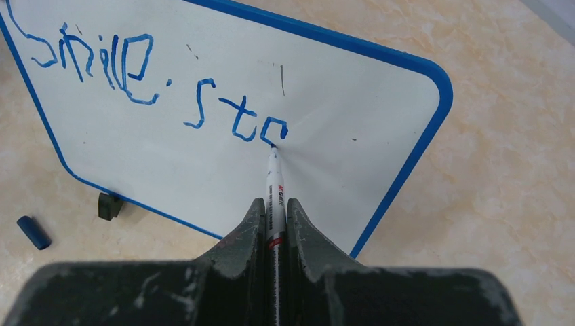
1. Who's closer to the camera, the spot at pixel (308, 242) or the spot at pixel (192, 221)?
1) the spot at pixel (308, 242)
2) the spot at pixel (192, 221)
1) the spot at pixel (308, 242)
2. For this image, determine the depth of the spot at pixel (365, 95).
1) 109 mm
2) 162 mm
2) 162 mm
3. Tell me the distance from the viewpoint to the spot at pixel (157, 141).
1) 239 mm
2) 110 mm
1) 239 mm
4. Report the depth value at the spot at pixel (498, 274).
1) 624 mm
2) 1322 mm
3) 2803 mm
4) 294 mm
4) 294 mm
5. I'd like the distance from the camera to the spot at pixel (59, 223).
1) 325 mm
2) 227 mm
1) 325 mm
6. Has the spot at pixel (399, 223) got more than 500 mm of space between it and the camera?
1) Yes
2) No
2) No
